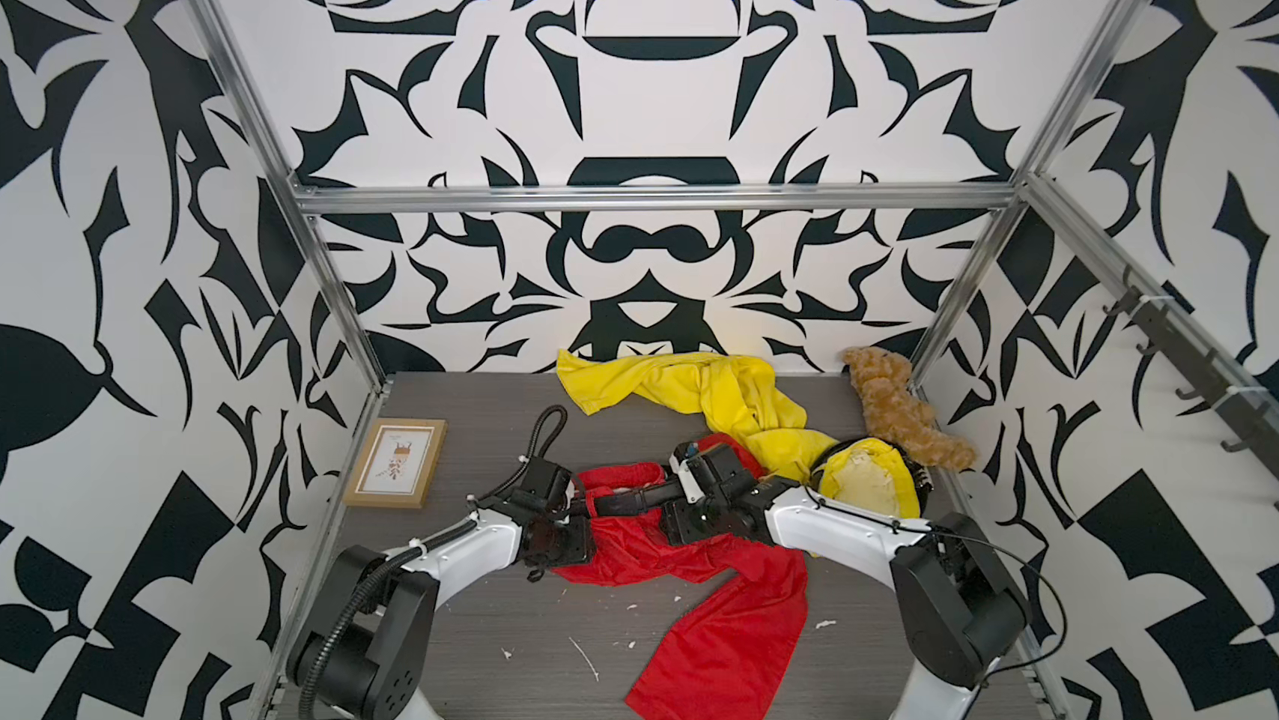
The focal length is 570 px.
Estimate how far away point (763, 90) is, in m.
0.83
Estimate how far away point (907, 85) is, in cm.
82.8
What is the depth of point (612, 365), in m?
1.22
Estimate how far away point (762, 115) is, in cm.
85.3
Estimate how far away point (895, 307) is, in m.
1.13
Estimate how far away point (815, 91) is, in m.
0.83
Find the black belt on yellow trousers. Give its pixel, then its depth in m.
(925, 489), 1.019 m
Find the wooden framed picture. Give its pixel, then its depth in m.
(396, 465), 1.066 m
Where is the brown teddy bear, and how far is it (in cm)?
(893, 410), 106.9 cm
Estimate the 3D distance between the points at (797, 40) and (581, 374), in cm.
68.0
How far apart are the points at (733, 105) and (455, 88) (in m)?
0.41
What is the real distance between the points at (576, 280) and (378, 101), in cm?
42.0
